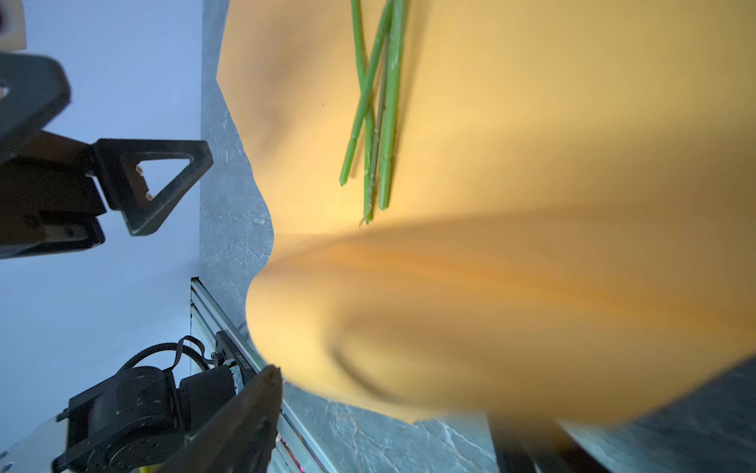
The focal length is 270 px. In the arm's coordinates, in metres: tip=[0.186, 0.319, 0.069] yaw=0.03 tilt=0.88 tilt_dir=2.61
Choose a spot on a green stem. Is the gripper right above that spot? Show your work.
Green stem: at (366, 87)
Where the gripper would land: (459, 330)
Offset right in the picture ≈ -0.064 m
Offset up in the picture ≈ 0.133 m
Picture right, in the arm's axes = (cos(yaw), sin(yaw)) = (cos(0.03), sin(0.03)) = (1.000, 0.030)
Picture up, in the arm's axes = (-sin(yaw), cos(yaw)) = (-0.030, 1.000)
Move = offset right * picture right + offset up * picture up = -0.064 * (1.000, 0.030) + 0.133 * (-0.030, 1.000) = (-0.068, 0.131) m
New position = tip + move = (0.186, 0.319) + (-0.068, 0.131) = (0.118, 0.450) m
Length of the move = sqrt((-0.068)^2 + 0.131^2) = 0.148 m
Lined up (within 0.02 m)? 0.148 >= 0.02, so no
